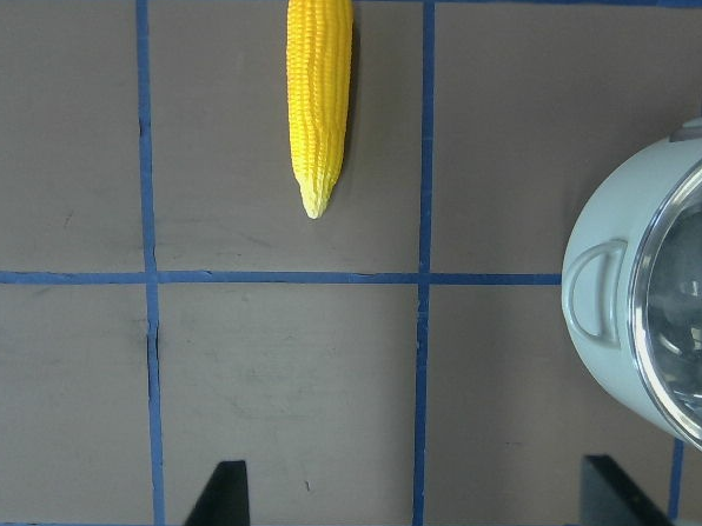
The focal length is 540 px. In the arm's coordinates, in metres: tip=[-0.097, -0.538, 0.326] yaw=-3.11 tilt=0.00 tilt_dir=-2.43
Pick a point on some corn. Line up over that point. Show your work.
Corn: at (320, 14)
Spot straight below the gripper: (380, 302)
Gap right in the image ≈ -0.044 m
Gap up in the image ≈ 0.227 m
Image right, in the arm's axes = (cos(yaw), sin(yaw)) = (cos(-3.11), sin(-3.11)) = (-1.000, -0.032)
Image up, in the arm's axes = (-sin(yaw), cos(yaw)) = (0.032, -1.000)
Move = gap right × image right + gap up × image up = -0.044 × (-1.000, -0.032) + 0.227 × (0.032, -1.000) = (0.051, -0.226) m
Goal = tip + move = (-0.097, -0.538) + (0.051, -0.226) = (-0.046, -0.764) m
Length of the move = √(0.051² + (-0.226)²) = 0.232 m
Lined up before moving (within 0.02 m)? 0.232 ≥ 0.02, so no
